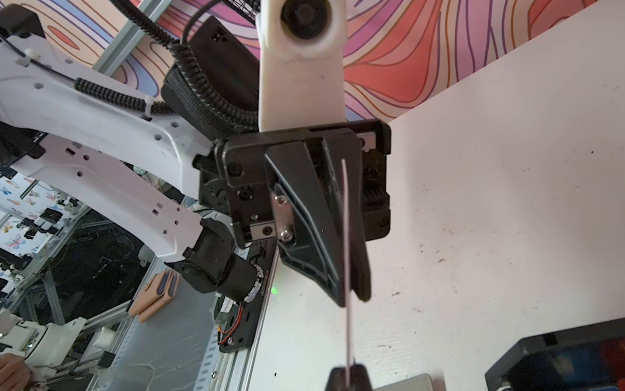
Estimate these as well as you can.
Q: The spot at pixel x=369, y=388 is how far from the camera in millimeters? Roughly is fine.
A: 76
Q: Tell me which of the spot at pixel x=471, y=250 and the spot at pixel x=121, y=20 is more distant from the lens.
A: spot at pixel x=121, y=20
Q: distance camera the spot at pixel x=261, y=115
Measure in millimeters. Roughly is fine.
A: 190
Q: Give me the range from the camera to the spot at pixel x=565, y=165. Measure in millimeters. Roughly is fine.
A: 311
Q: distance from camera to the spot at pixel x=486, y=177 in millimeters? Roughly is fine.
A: 371
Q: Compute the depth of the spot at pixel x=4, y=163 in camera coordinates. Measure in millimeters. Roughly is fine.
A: 329
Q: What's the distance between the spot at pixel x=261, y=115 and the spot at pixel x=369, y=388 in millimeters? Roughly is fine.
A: 150
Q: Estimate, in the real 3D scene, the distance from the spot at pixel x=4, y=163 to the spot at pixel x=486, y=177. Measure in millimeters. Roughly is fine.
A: 497
